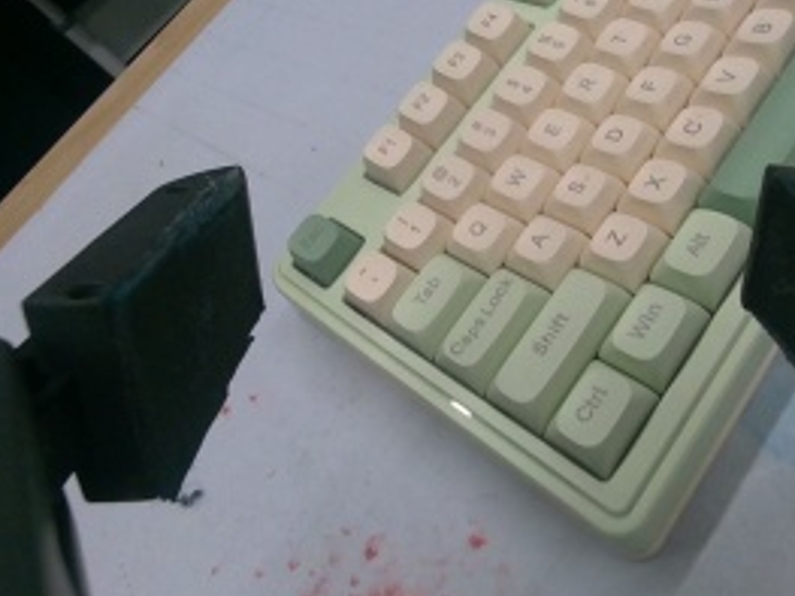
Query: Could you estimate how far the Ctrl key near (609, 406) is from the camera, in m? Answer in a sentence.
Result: The Ctrl key near (609, 406) appears at a camera distance of 0.147 m.
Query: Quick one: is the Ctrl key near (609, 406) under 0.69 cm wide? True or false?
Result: False
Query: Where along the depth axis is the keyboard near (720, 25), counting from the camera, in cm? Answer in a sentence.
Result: Relative to the camera, the keyboard near (720, 25) sits at a depth of 19.3 cm.
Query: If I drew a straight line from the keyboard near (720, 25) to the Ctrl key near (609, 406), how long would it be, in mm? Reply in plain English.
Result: Straight-line distance, the keyboard near (720, 25) to the Ctrl key near (609, 406): 119 mm.
